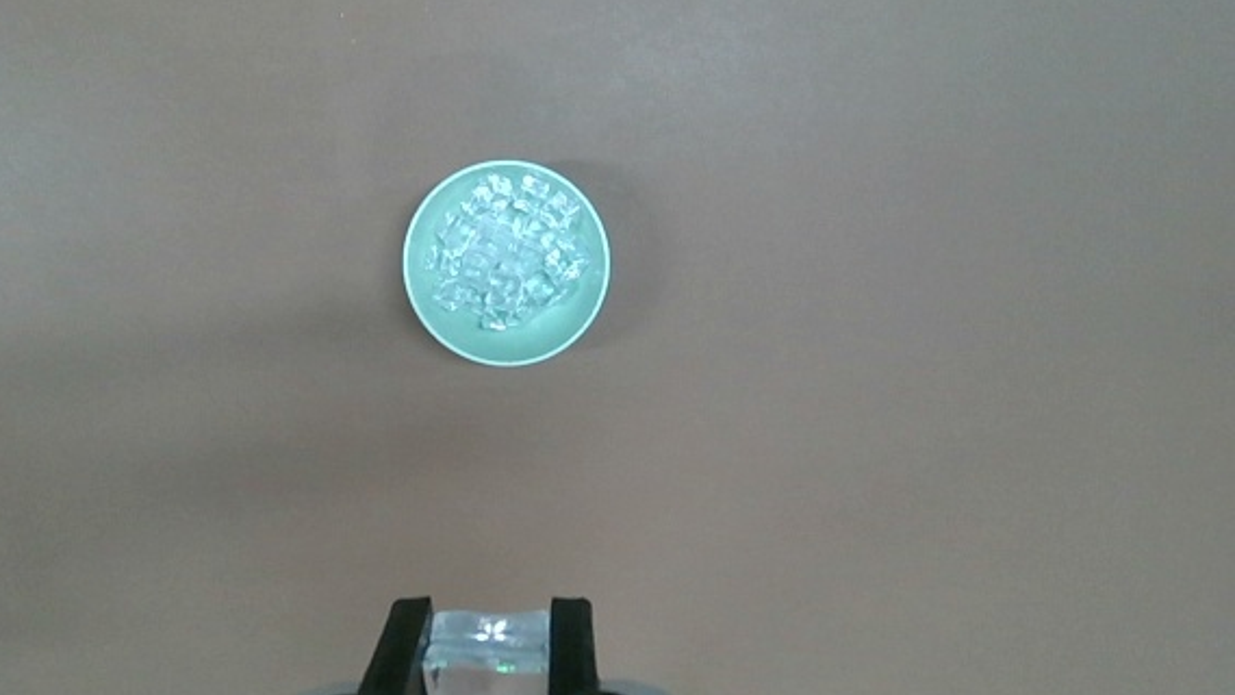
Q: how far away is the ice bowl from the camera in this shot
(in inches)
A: 22.5 inches
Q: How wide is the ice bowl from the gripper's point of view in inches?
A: 5.4 inches
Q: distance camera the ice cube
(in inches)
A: 5.9 inches
